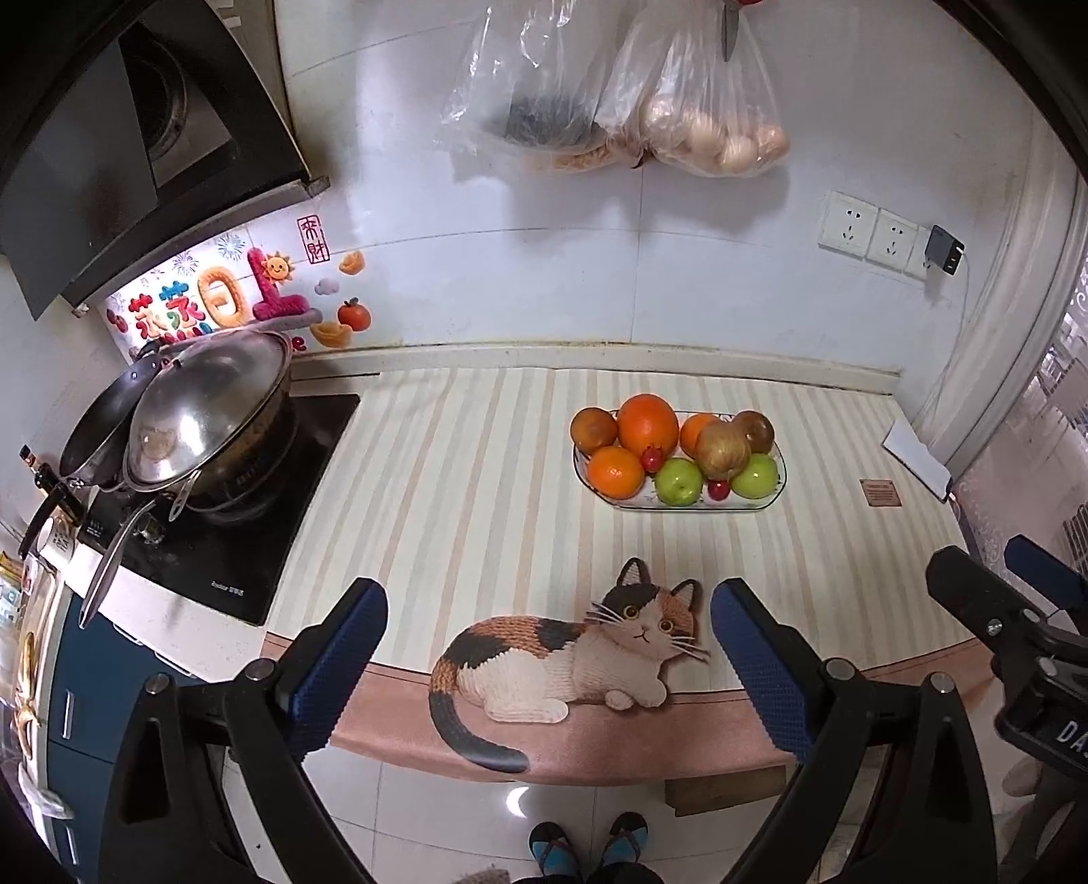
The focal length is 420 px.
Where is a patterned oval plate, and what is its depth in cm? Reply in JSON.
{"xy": [647, 498], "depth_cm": 48.7}
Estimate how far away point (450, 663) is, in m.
0.379
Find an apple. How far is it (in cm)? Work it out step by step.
Pixel: (678, 483)
Edge pixels: (678, 457), (678, 506)
Size in pixels = 506 − 457 = 49 px
Physical size ≈ 5.4 cm
Distance from the camera = focal length × physical size ÷ size in pixels = 420 × 5.4 ÷ 49 = 46.3 cm
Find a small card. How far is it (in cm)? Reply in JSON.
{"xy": [882, 492], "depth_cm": 47.5}
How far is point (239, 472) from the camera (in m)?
0.441
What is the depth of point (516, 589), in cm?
43.2
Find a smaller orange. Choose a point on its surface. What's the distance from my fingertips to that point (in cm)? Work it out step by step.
Where the fingertips would meet: pixel (545, 570), depth ≈ 13.1 cm
Smaller orange: pixel (613, 470), depth ≈ 45.5 cm
Forward = object depth − fingertip depth = 45.5 − 13.1 = 32.4 cm
Right of the fingertips ≈ 7.4 cm
Down from the fingertips ≈ -2.5 cm
Total distance = √(forward² + right² + down²) = √(32.4² + 7.4² + (-2.5)²) = 33.3 cm
